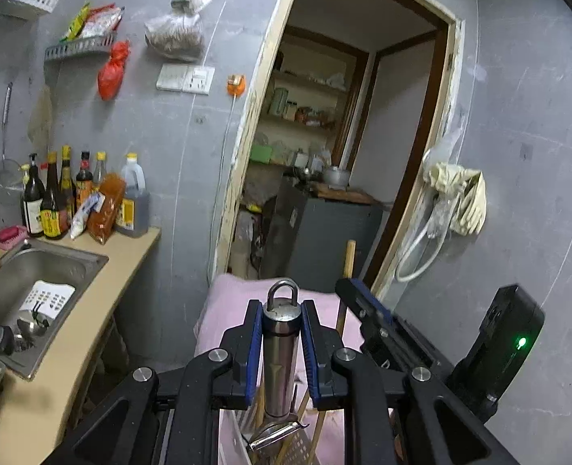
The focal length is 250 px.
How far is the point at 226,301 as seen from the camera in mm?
535

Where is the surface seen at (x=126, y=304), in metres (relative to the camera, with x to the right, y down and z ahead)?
(-0.668, 0.296, 0.858)

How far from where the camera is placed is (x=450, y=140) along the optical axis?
0.771 meters

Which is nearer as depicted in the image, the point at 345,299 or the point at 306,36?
the point at 345,299

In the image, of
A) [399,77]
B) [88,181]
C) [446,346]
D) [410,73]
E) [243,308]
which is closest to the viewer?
[243,308]

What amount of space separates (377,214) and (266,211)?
0.869 m

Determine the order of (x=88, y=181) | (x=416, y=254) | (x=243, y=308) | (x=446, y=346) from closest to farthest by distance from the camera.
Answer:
(x=243, y=308) → (x=88, y=181) → (x=446, y=346) → (x=416, y=254)

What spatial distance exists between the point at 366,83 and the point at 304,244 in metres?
1.489

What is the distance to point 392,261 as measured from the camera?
1.018 metres

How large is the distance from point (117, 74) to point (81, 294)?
0.615m

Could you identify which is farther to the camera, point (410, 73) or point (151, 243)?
point (410, 73)

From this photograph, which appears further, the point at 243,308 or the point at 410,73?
the point at 410,73

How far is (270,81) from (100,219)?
176.0 cm

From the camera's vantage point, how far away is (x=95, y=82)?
52.8 cm

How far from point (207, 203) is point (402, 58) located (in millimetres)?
1612

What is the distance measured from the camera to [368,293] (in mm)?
196

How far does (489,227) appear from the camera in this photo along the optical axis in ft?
2.185

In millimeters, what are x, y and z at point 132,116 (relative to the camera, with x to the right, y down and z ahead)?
(-480, -374, 614)

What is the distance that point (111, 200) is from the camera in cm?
59.2

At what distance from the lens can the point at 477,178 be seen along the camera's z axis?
0.662 meters

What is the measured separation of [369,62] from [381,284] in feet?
5.954

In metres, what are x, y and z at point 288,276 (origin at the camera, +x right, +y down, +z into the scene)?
(0.016, 0.243, 1.368)

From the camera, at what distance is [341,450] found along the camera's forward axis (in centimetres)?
27.5
